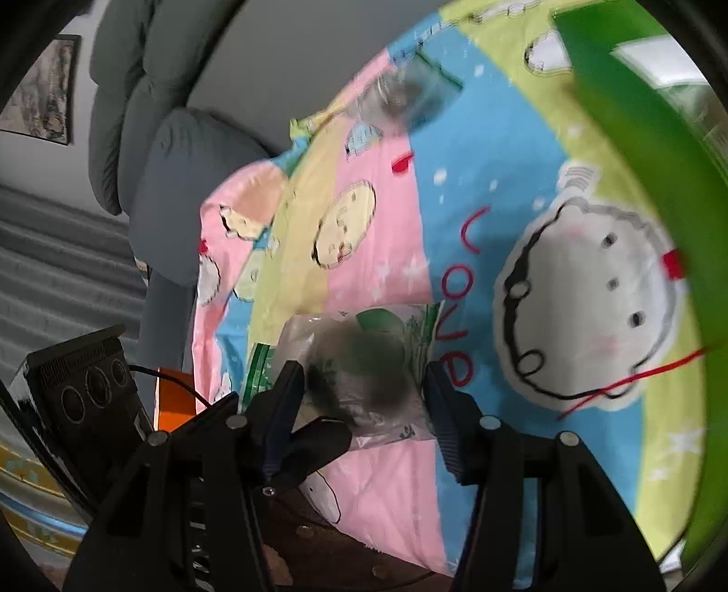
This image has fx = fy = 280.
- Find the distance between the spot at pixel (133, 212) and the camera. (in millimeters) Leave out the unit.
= 636
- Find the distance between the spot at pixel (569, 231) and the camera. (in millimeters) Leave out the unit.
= 117
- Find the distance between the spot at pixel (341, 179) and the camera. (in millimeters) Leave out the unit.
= 327
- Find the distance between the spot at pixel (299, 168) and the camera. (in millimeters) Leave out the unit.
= 506
